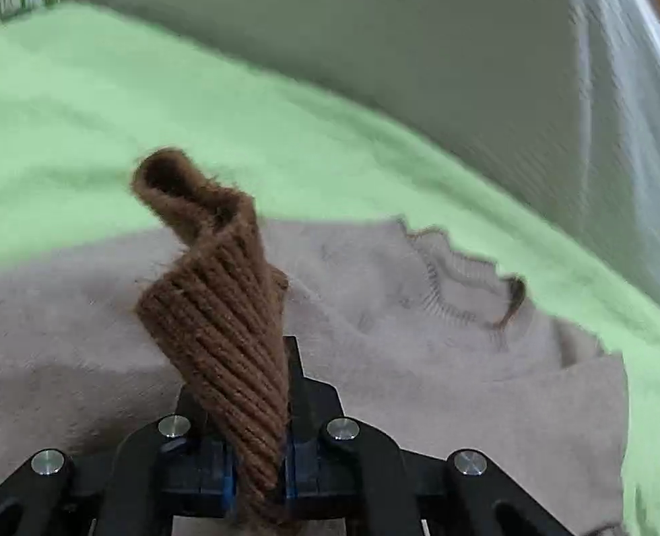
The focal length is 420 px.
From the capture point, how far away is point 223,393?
7.3 centimetres

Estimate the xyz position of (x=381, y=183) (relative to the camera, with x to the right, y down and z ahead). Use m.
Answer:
(0.043, -0.069, 0.338)

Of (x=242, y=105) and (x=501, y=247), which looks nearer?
(x=242, y=105)

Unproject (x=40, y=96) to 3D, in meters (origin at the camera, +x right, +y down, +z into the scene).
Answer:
(-0.198, -0.119, 0.222)

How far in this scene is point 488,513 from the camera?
0.194ft

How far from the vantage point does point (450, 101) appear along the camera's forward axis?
338 mm

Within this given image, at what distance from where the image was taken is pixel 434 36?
30.1 cm

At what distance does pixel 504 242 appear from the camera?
1.236ft

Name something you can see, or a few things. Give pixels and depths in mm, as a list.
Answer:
- brown ribbed cuff (219,298): 71 mm

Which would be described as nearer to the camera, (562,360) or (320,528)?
(320,528)

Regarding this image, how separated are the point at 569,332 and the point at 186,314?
39.2cm

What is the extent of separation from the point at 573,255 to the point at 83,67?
50.5 cm

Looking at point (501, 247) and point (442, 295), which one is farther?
point (501, 247)

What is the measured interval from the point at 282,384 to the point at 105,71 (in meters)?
0.296

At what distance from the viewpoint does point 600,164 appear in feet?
1.162

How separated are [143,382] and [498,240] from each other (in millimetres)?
333

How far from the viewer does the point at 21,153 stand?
0.194 meters

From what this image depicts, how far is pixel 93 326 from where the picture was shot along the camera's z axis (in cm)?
14.4
